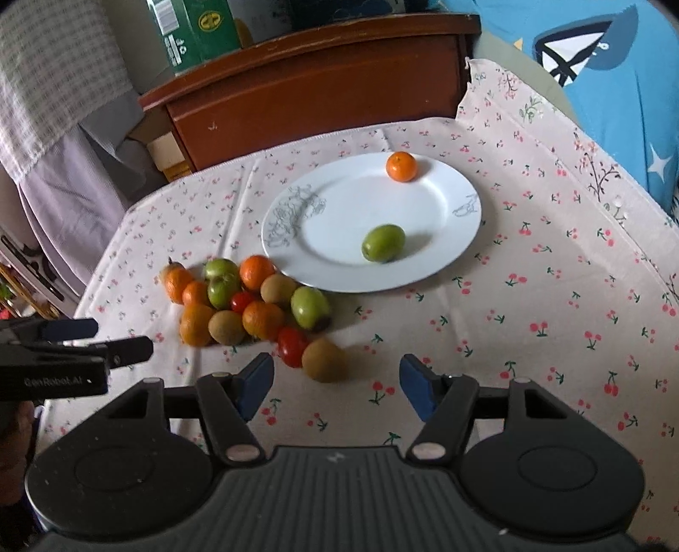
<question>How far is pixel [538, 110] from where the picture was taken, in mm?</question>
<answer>226 mm.</answer>
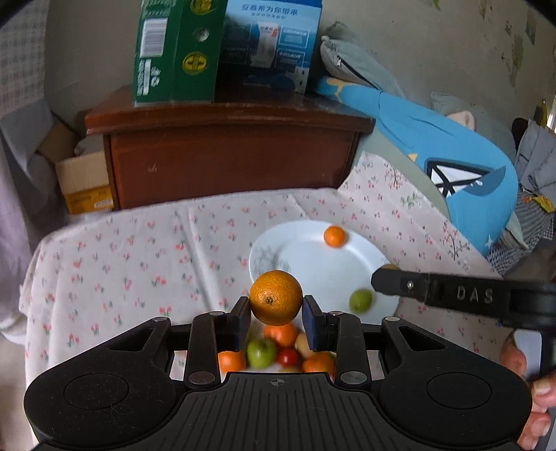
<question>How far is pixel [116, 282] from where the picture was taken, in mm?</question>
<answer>273 mm.</answer>
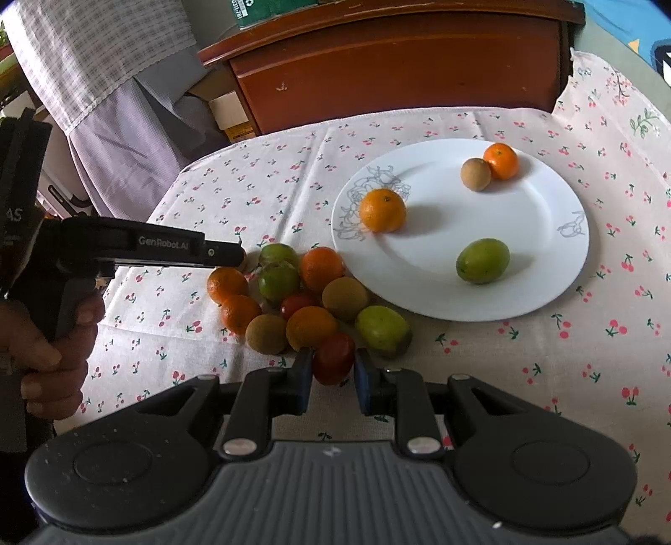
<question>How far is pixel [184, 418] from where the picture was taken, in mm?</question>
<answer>64 mm.</answer>
